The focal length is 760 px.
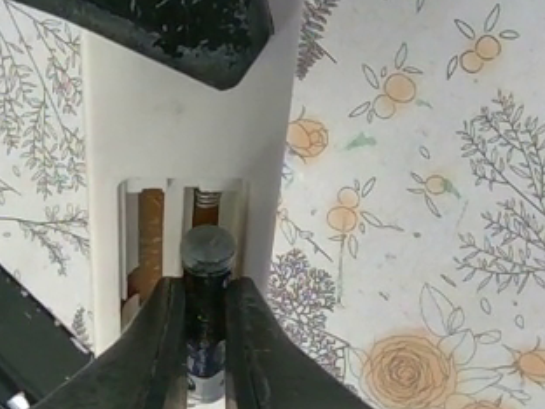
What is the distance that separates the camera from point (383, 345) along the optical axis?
345mm

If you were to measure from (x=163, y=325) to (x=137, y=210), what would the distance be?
0.104ft

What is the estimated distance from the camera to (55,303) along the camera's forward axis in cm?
37.1

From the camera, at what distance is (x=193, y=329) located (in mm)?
144

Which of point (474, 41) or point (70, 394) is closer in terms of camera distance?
point (70, 394)

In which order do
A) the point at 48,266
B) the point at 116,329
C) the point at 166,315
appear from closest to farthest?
the point at 166,315 < the point at 116,329 < the point at 48,266

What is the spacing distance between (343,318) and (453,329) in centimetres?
4.8

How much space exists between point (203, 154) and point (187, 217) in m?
0.016

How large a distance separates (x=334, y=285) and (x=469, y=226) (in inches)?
2.50

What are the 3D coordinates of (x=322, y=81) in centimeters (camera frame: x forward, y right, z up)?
(31.8, 2.0, 5.1)

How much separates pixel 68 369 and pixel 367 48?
0.217m

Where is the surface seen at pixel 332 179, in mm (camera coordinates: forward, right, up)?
(329, 25, 11)

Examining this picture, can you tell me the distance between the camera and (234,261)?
0.144 m

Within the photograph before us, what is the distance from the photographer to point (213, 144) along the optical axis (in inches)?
5.08

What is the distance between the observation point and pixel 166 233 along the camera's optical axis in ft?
0.466

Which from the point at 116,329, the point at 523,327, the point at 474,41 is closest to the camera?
the point at 116,329

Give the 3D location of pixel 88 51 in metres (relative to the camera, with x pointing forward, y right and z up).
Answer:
(0.116, -0.029, 0.024)

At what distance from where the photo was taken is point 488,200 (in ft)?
1.048

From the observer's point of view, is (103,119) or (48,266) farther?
(48,266)

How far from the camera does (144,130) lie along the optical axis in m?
0.125

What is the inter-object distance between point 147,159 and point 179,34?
2.9cm

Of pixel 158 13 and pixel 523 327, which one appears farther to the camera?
pixel 523 327

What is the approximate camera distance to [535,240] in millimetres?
320
